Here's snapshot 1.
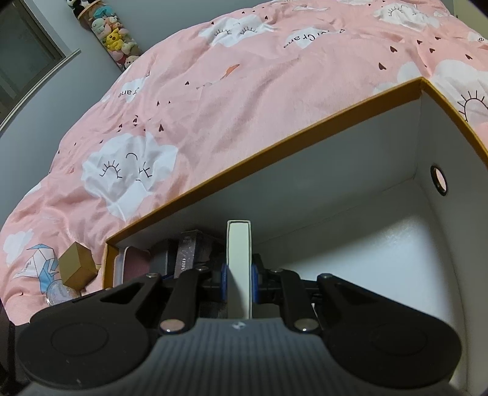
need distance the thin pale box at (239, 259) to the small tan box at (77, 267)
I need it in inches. 12.3 in
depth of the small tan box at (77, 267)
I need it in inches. 11.4 in
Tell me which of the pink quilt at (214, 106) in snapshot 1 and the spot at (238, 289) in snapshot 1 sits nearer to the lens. the spot at (238, 289) in snapshot 1
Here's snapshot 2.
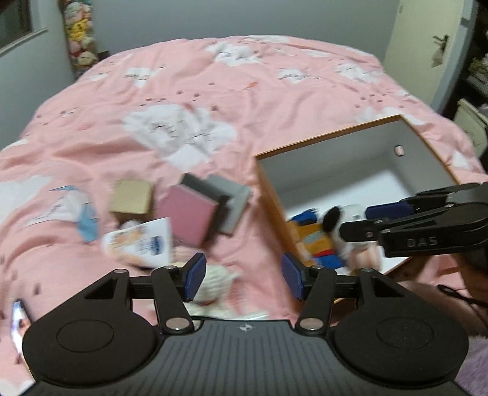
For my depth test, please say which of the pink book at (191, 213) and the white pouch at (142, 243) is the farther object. the pink book
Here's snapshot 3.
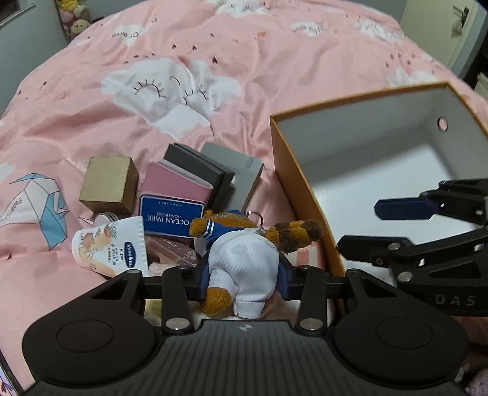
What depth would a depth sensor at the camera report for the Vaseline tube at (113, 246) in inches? 6.7 in
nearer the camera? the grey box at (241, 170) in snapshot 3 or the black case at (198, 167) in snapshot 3 the black case
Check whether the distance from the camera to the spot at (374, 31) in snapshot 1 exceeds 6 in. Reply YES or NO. YES
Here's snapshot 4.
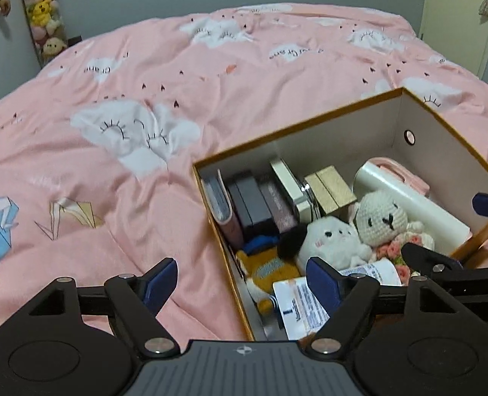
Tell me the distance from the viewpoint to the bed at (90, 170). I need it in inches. 14.3 in
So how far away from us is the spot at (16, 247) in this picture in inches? 9.3 in
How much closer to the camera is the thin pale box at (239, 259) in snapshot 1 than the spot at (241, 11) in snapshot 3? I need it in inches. 16.3 in
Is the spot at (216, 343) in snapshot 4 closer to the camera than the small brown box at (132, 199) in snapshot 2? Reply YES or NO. YES
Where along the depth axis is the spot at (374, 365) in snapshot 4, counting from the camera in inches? 1.9 in
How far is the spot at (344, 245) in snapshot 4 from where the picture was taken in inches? 10.4 in
